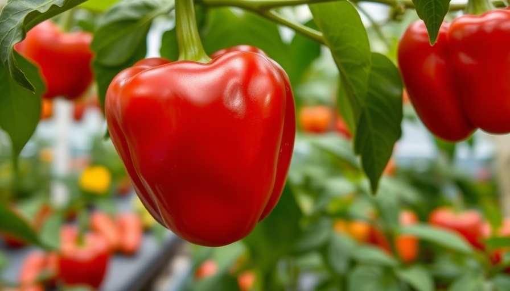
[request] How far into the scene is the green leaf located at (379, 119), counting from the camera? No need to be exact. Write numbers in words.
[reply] three hundred eighty-seven millimetres
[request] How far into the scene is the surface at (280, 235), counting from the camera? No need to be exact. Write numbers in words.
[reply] five hundred fifty-seven millimetres
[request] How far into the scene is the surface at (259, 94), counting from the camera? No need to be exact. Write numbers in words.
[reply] three hundred twenty-nine millimetres
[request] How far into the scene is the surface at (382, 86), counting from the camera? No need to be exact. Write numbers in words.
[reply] three hundred eighty-six millimetres
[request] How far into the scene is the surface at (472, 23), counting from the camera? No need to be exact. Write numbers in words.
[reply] three hundred fifty-nine millimetres
